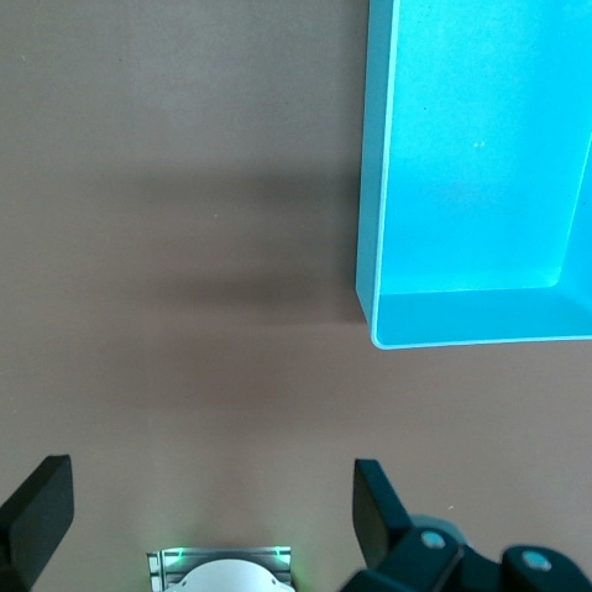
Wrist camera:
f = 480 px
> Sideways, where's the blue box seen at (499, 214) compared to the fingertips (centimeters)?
Right 26.7 centimeters.
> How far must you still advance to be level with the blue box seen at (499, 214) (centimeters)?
Approx. 32.8 centimeters.
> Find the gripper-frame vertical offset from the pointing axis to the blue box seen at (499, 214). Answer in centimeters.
Up 10.6 centimeters.
